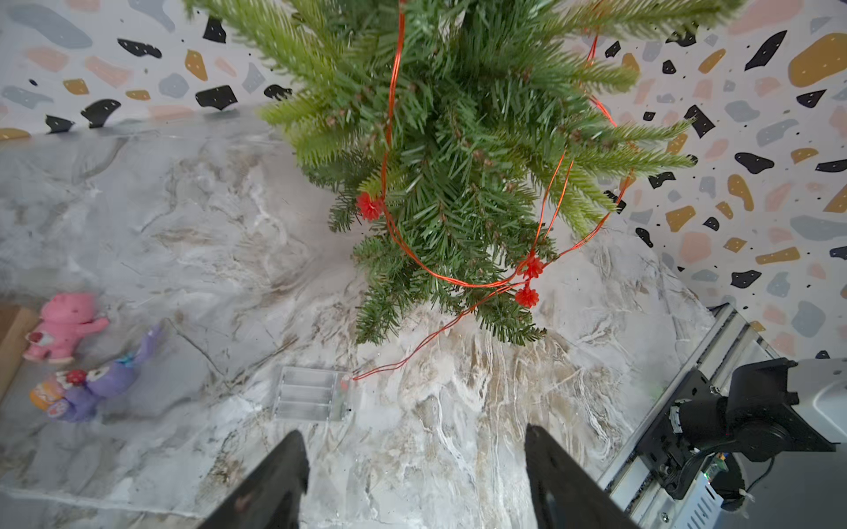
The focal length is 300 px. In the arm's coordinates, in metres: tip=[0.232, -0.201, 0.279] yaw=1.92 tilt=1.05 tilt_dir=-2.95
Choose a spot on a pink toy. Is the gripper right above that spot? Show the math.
Pink toy: at (69, 328)
Going straight down, the gripper lands at: (353, 464)
Gap right in the image ≈ -0.285 m
Gap up in the image ≈ 0.107 m
Image right, in the arm's axes = (cos(yaw), sin(yaw)) = (cos(1.92), sin(1.92)) = (-0.342, 0.940)
Image up, in the arm's axes = (-sin(yaw), cos(yaw)) = (-0.940, -0.342)
Move = gap right × image right + gap up × image up = -0.285 × (-0.342, 0.940) + 0.107 × (-0.940, -0.342) = (-0.003, -0.304) m
New position = tip + move = (0.232, -0.201) + (-0.003, -0.304) = (0.229, -0.505) m
Length of the move = √((-0.003)² + (-0.304)²) = 0.304 m
Lined up (within 0.02 m)? 0.304 ≥ 0.02, so no
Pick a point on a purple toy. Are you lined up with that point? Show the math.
Purple toy: at (86, 389)
Going straight down, the gripper lands at: (353, 464)
Gap right in the image ≈ -0.243 m
Gap up in the image ≈ 0.054 m
Image right, in the arm's axes = (cos(yaw), sin(yaw)) = (cos(1.92), sin(1.92)) = (-0.342, 0.940)
Image up, in the arm's axes = (-sin(yaw), cos(yaw)) = (-0.940, -0.342)
Move = gap right × image right + gap up × image up = -0.243 × (-0.342, 0.940) + 0.054 × (-0.940, -0.342) = (0.032, -0.247) m
New position = tip + move = (0.232, -0.201) + (0.032, -0.247) = (0.264, -0.448) m
Length of the move = √(0.032² + (-0.247)²) = 0.249 m
Lined up (within 0.02 m)? 0.249 ≥ 0.02, so no
